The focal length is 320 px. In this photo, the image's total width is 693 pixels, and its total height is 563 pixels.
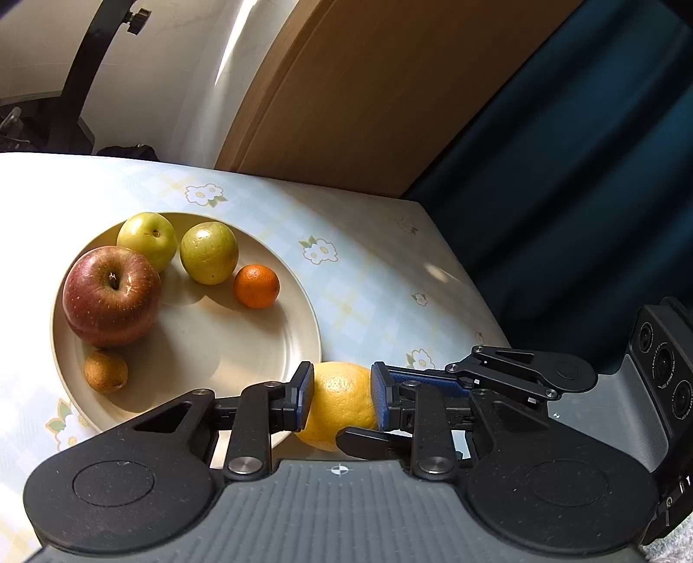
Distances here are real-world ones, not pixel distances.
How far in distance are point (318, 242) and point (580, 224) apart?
42.7cm

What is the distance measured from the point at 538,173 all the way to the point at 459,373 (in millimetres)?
454

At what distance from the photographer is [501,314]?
0.546 meters

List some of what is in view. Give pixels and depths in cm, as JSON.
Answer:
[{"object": "yellow citrus", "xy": [342, 403], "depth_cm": 15.0}]

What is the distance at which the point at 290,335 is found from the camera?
25.6 centimetres

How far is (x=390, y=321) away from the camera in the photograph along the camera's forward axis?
34.6 cm

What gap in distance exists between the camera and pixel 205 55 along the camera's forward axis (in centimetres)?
61.5

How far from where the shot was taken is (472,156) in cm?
50.2

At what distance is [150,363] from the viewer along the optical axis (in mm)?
187

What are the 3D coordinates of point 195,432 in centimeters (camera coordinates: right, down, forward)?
(-3.7, 3.6, 7.2)

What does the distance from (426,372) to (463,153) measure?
45.9 cm

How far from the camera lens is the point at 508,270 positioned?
529 millimetres

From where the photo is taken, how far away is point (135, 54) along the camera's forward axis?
548mm

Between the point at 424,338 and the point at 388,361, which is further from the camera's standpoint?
the point at 424,338

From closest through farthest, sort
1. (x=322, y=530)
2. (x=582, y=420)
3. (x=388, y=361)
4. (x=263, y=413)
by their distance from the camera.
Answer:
(x=322, y=530), (x=263, y=413), (x=582, y=420), (x=388, y=361)

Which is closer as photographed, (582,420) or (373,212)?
(582,420)

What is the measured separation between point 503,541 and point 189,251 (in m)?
0.235

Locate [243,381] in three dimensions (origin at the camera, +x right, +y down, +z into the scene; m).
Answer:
(-0.070, 0.063, 0.219)
